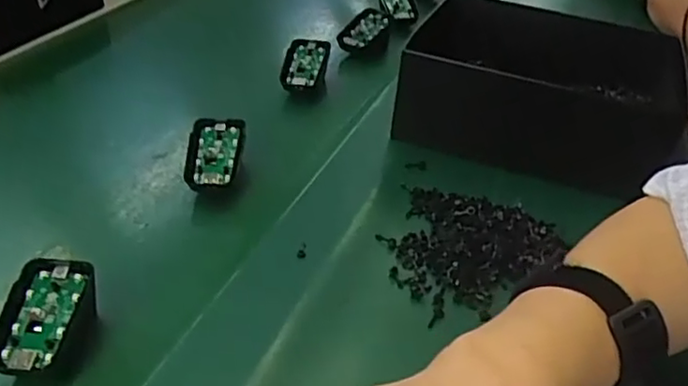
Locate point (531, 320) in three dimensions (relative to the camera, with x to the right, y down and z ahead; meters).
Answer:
(0.083, 0.057, 0.282)

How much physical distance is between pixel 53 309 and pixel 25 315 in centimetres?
1.5

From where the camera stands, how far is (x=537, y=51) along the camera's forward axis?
2.097ft

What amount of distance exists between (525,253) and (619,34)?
0.301 metres

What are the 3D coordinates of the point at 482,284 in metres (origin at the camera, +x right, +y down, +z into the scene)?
(0.094, 0.062, 0.434)

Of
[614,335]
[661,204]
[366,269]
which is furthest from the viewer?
[366,269]

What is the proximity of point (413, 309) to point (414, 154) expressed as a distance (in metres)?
0.181

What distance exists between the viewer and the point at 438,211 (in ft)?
1.622

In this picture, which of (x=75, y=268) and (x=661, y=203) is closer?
(x=661, y=203)

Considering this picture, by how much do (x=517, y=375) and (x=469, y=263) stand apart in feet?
0.639

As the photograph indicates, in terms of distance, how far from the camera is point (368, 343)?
393mm

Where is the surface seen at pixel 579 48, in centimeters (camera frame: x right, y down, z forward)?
(23.5, -14.4, 63.5)

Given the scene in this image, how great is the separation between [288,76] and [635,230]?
1.265ft

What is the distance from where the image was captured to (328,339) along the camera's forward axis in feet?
1.272

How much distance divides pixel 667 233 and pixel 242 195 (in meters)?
0.308

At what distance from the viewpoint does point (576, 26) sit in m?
0.634

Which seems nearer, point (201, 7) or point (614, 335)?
point (614, 335)

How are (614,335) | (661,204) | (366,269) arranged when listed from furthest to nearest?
(366,269) → (661,204) → (614,335)

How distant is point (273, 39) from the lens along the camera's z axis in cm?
110.4

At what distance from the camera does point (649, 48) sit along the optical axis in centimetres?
61.3

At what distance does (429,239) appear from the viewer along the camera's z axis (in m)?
0.468

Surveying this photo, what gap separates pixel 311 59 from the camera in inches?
25.57

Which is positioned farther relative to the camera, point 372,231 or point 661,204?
point 372,231
